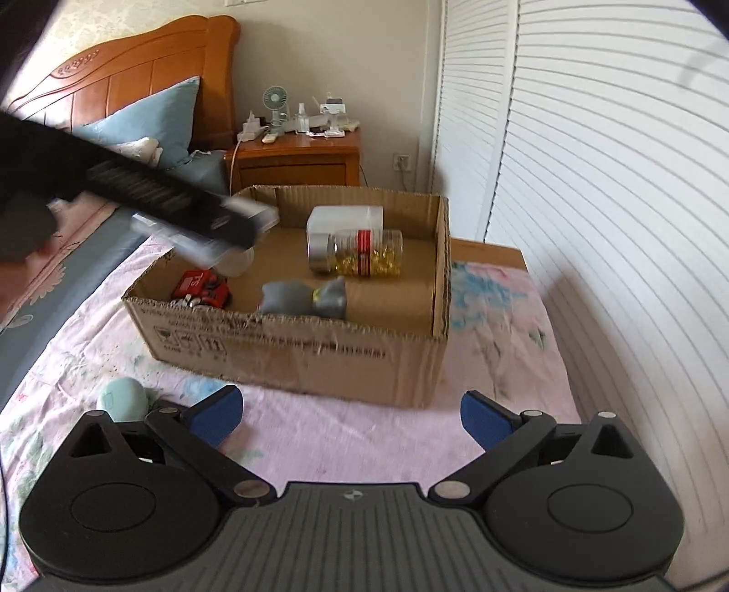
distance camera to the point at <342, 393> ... 0.24 m
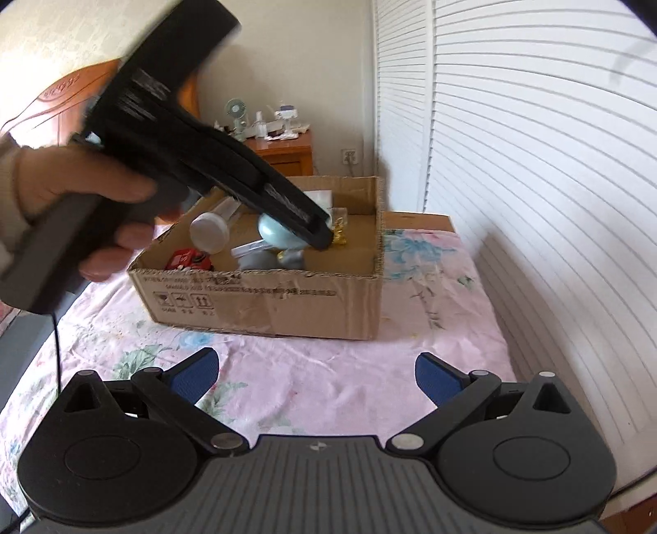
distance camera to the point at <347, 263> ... 0.35 m
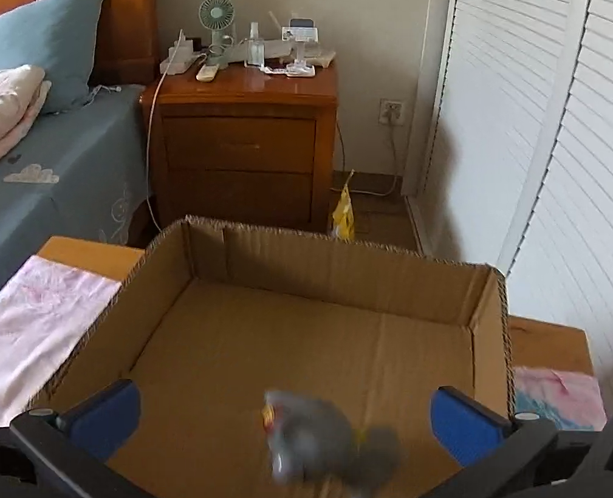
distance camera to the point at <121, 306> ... 0.28 m
